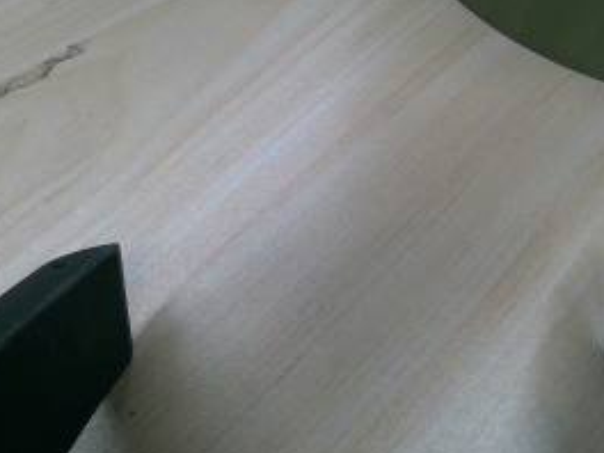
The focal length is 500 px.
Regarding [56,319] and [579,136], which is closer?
[56,319]

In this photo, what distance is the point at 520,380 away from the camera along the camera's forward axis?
9.3 cm

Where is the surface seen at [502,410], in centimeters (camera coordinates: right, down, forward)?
(3.8, 3.4, 9.1)

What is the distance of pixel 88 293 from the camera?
0.076m

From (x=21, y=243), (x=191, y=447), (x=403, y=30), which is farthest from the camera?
(x=403, y=30)

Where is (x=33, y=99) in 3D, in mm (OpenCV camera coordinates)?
(-68, -32, 129)

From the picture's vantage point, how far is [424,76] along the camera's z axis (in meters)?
0.128

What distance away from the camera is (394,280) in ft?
0.339

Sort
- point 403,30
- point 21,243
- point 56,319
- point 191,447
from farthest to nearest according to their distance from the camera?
point 403,30
point 21,243
point 191,447
point 56,319

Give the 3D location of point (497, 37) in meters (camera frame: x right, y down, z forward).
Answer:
(0.053, -0.052, 0.133)

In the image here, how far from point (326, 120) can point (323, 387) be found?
0.064 metres

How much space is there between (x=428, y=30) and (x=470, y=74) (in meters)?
0.018

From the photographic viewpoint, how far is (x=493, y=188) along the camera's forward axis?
0.367 ft

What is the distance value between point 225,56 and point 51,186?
0.055 m

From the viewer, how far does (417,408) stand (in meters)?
0.092

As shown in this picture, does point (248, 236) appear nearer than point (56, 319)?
No

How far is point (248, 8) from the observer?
5.57 inches

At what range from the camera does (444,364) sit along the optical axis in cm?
9.5

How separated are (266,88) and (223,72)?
0.013 metres

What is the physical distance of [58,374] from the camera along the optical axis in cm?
6.8

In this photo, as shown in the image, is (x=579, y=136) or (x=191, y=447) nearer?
(x=191, y=447)

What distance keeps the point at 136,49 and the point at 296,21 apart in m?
0.044

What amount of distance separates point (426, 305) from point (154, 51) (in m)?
0.097
